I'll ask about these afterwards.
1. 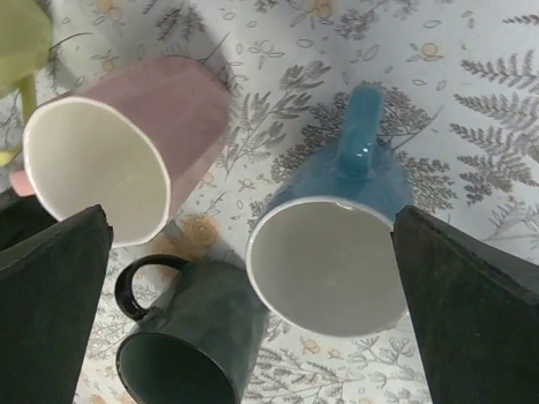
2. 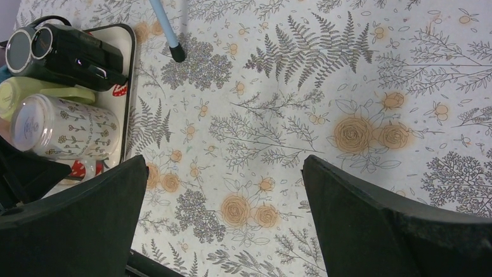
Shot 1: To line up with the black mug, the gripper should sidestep left.
